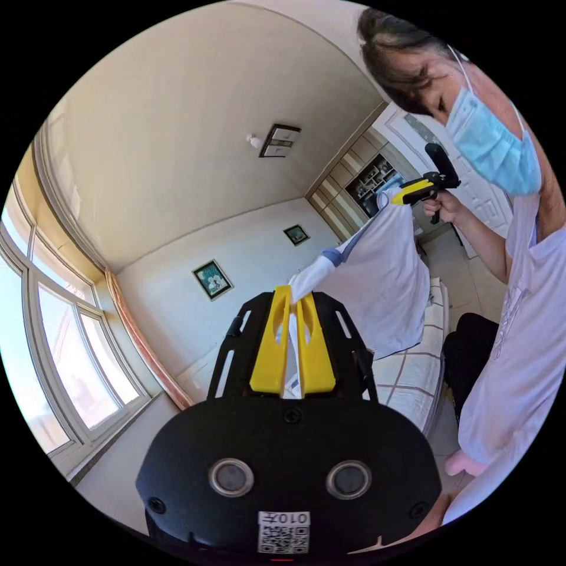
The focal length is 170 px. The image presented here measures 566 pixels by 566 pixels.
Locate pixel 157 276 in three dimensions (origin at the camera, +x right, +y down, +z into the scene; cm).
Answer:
(-201.2, -20.6, 215.4)

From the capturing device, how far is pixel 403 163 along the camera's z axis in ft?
7.436

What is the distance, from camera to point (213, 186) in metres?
2.049

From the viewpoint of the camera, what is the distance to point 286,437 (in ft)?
0.131

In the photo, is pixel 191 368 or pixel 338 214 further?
pixel 338 214

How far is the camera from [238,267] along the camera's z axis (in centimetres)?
279.5

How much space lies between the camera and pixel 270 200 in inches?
134.09

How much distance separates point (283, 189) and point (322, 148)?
1.233 meters

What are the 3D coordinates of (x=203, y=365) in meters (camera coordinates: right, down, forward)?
(-1.167, 1.090, 2.044)

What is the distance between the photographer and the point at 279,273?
308.1 cm

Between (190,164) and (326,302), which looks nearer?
(326,302)

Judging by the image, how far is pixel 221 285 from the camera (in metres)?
2.577

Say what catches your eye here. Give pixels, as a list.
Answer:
- white short-sleeve shirt (386,276)
- checked quilt (413,365)
- person (513,354)

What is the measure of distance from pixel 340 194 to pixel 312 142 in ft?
5.330

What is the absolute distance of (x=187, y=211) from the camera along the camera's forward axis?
212.9 cm

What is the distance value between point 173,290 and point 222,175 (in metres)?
1.871

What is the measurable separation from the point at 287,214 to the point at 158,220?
9.051 feet

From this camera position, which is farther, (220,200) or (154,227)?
(220,200)
